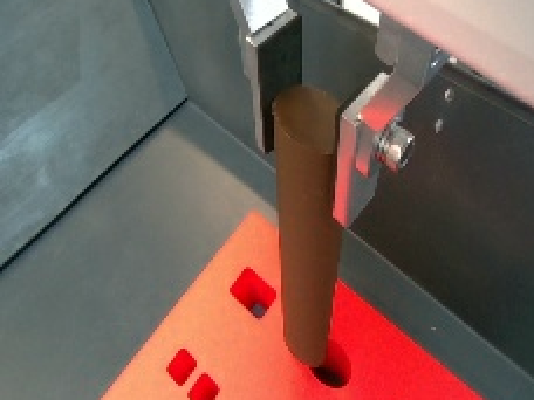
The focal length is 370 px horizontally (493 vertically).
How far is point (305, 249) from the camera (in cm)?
17.2
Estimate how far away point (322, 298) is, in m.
0.202
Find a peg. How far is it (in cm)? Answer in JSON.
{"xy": [300, 246], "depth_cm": 17.2}
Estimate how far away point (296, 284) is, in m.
0.194
